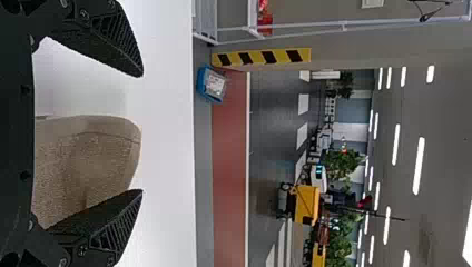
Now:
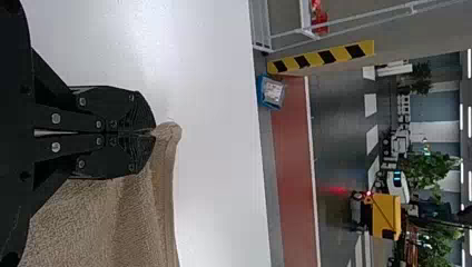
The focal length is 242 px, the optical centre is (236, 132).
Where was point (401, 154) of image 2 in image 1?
[324, 150]
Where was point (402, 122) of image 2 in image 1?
[327, 122]
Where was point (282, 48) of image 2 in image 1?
[227, 42]
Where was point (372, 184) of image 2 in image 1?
[298, 175]
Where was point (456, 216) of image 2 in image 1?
[359, 203]
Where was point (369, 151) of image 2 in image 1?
[298, 146]
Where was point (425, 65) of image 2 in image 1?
[350, 74]
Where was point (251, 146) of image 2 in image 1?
[183, 154]
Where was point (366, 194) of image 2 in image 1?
[293, 185]
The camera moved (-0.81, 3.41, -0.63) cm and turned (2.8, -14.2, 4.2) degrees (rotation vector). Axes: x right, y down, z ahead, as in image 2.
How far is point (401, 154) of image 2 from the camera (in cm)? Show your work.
Match in image 1: (324, 150)
Lens distortion: small
With the camera's turn undone = (324, 150) rotated by (-2.8, 14.2, -4.2) degrees = (403, 155)
Parallax in x = 403 - 401 = 2 px, too small to triangulate
Depth by eye ≈ 786.7 cm
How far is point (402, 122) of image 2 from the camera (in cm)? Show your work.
Match in image 1: (327, 122)
Lens distortion: small
With the camera's turn undone = (327, 122) rotated by (-2.8, 14.2, -4.2) degrees = (403, 123)
Parallax in x = 403 - 402 = 1 px, too small to triangulate
Depth by eye ≈ 1280.0 cm
